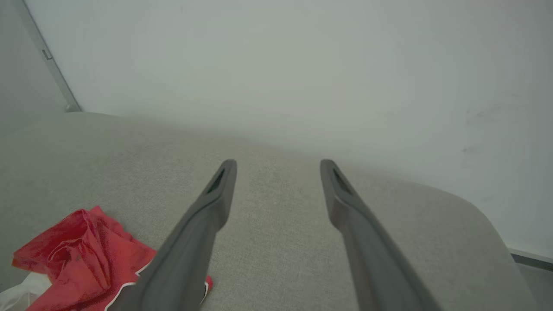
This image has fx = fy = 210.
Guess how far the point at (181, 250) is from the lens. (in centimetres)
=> 6.1
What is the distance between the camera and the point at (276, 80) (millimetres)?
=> 546
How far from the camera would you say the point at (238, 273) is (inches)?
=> 10.1
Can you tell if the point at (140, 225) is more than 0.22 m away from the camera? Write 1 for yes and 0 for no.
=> 1
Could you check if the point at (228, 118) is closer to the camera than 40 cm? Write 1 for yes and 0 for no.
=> 0
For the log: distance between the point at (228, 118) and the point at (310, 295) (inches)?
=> 20.9
